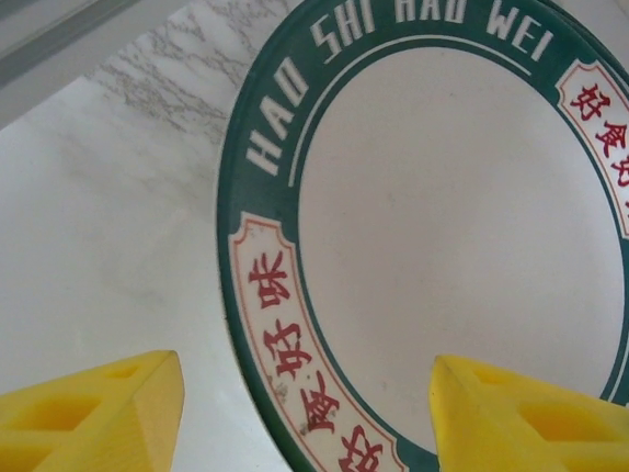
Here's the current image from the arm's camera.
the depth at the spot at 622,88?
6.5 in
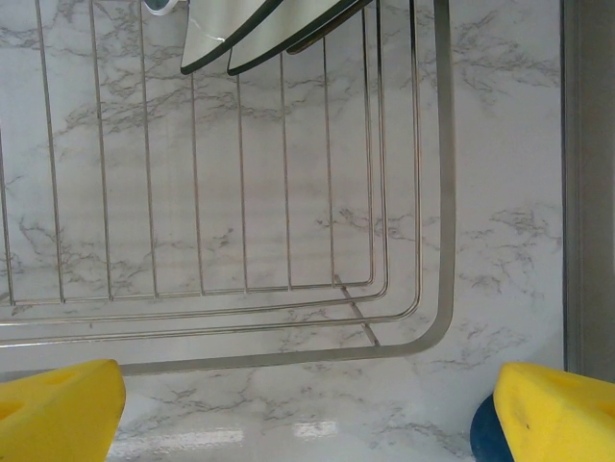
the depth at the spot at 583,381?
3.1 in
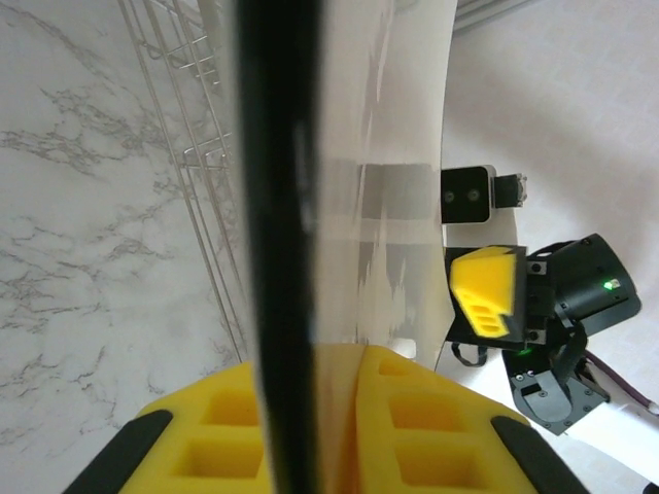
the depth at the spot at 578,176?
27.0 in
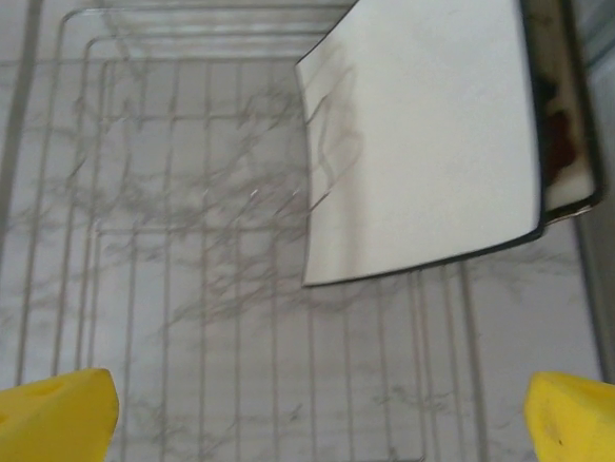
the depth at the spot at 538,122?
7.0 in
